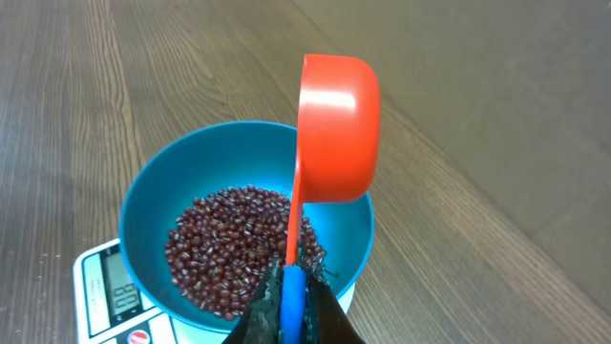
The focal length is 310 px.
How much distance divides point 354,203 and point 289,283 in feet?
0.552

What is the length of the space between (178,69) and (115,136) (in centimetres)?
16.2

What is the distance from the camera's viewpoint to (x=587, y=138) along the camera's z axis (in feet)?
0.933

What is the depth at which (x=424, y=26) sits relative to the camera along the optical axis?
0.413 meters

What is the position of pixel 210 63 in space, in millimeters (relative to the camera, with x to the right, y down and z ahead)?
(-151, -174, 504)

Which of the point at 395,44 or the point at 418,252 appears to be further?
the point at 395,44

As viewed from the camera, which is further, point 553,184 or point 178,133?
point 178,133

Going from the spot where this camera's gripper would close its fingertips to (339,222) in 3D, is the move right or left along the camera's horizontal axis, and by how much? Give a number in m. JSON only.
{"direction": "right", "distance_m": 0.030}

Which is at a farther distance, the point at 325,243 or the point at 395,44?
the point at 395,44

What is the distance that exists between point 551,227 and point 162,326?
0.390 m

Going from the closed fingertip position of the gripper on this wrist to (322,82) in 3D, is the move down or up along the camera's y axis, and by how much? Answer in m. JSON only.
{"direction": "up", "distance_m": 0.067}

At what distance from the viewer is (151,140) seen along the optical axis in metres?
0.374

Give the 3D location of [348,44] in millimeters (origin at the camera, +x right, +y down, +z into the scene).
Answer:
(85, -233, 572)

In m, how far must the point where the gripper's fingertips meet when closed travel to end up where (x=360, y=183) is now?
0.044

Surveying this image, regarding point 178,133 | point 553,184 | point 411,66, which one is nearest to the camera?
point 553,184

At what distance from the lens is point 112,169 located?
1.110ft

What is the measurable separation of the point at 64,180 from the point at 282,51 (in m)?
0.393

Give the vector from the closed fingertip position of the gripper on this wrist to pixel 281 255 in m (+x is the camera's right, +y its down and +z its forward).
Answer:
(-0.017, 0.032, 0.151)

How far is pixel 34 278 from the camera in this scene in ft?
0.839

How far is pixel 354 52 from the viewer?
563mm

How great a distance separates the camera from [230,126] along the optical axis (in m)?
0.261

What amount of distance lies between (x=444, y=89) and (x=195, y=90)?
0.348m

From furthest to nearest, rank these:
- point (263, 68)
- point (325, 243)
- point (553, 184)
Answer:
point (263, 68) → point (553, 184) → point (325, 243)

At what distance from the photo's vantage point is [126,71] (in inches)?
18.14

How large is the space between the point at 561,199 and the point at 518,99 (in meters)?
0.112

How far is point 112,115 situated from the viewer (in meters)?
0.395

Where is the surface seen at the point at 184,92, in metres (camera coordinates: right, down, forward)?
(-0.170, -0.113, 0.445)
